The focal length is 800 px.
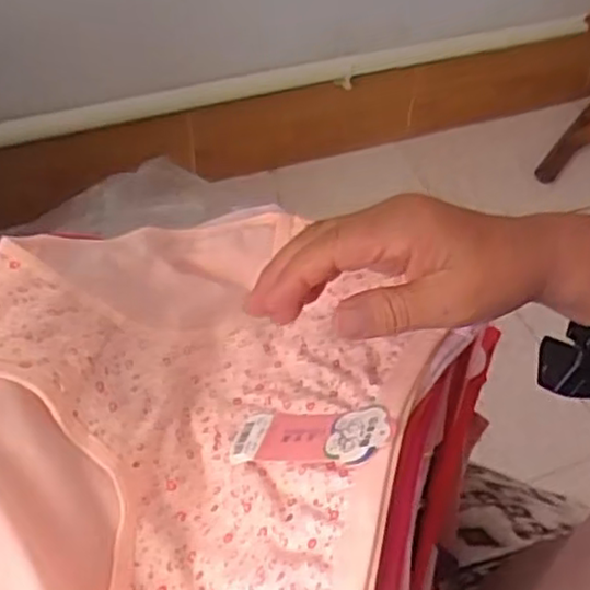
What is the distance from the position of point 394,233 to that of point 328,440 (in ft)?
0.35

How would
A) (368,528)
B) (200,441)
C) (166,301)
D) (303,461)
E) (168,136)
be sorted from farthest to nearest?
(168,136)
(166,301)
(200,441)
(303,461)
(368,528)

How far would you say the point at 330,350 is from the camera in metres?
0.46

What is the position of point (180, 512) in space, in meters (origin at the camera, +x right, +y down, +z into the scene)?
(-0.057, 0.109, 0.407)

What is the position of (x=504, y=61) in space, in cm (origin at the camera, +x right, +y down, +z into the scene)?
(37.3, -41.6, 140.6)

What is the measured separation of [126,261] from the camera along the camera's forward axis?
484 millimetres

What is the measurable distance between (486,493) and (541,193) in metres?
0.96

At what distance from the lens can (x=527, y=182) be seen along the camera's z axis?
1381mm

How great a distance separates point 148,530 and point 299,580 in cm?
8.4

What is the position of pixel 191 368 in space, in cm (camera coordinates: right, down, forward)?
(-5.9, 4.2, 46.1)

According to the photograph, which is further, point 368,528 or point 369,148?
point 369,148

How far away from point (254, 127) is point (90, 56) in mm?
308

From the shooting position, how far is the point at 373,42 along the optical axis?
49.12 inches

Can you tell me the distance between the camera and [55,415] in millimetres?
392

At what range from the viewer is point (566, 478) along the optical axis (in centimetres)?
104.6

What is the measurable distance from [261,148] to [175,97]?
193 mm

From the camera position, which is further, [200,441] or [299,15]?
[299,15]

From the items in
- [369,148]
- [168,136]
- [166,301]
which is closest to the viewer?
[166,301]

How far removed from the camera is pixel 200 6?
2.937 feet

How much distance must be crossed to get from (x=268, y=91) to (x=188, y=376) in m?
0.87

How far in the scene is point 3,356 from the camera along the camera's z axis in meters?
0.40

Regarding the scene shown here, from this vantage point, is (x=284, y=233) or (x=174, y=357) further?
(x=284, y=233)

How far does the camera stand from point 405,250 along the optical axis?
372 mm
